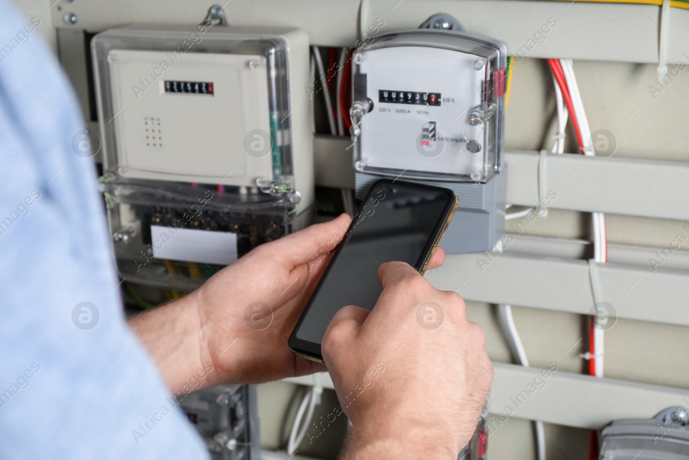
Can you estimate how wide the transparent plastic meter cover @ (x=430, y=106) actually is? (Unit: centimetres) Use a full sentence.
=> To fit around the transparent plastic meter cover @ (x=430, y=106), the fingers should spread 12.1 cm.
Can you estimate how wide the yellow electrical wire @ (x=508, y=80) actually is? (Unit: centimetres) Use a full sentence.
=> To fit around the yellow electrical wire @ (x=508, y=80), the fingers should spread 0.3 cm.
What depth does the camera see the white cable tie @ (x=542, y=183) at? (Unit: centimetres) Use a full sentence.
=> The z-distance from the camera to the white cable tie @ (x=542, y=183) is 78.8 cm.
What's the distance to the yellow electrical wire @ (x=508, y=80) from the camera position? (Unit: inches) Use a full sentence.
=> Seen from the camera, the yellow electrical wire @ (x=508, y=80) lies at a depth of 31.1 in.
